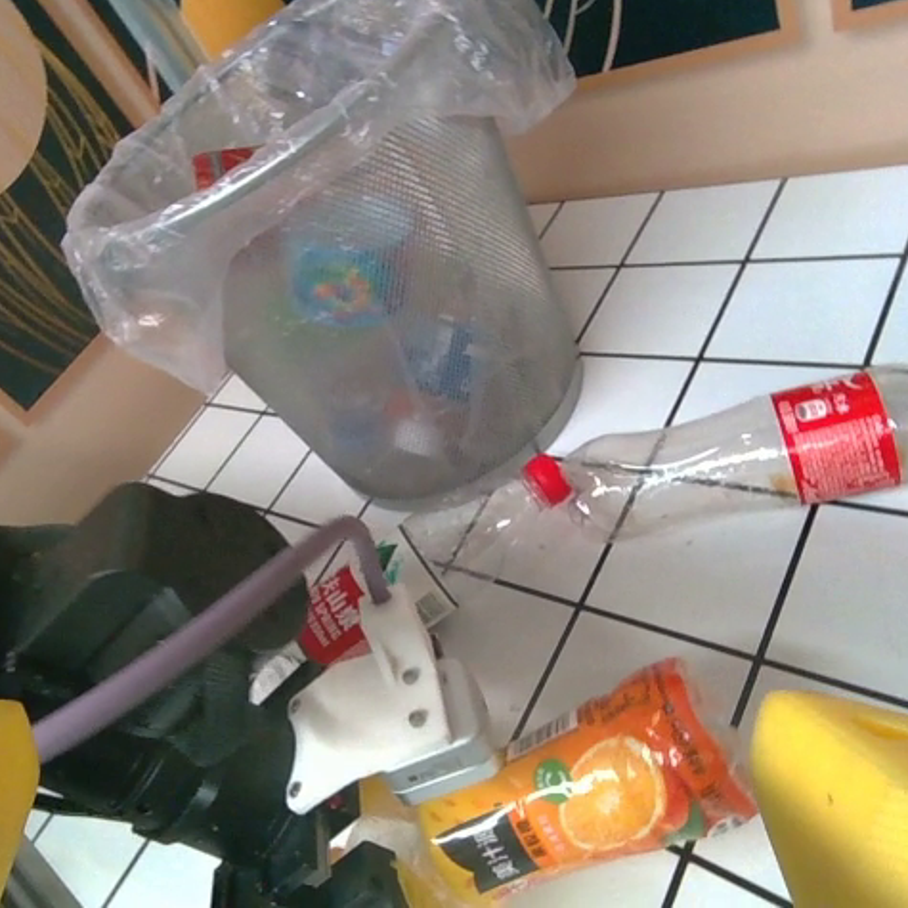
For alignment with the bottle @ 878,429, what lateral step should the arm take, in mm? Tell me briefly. The side-to-side move that centers the gripper on the bottle @ 878,429 is 239 mm right.
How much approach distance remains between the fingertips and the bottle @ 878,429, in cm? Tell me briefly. Looking down the gripper's axis, the fingertips are behind the bottle @ 878,429 by 26.0 cm.
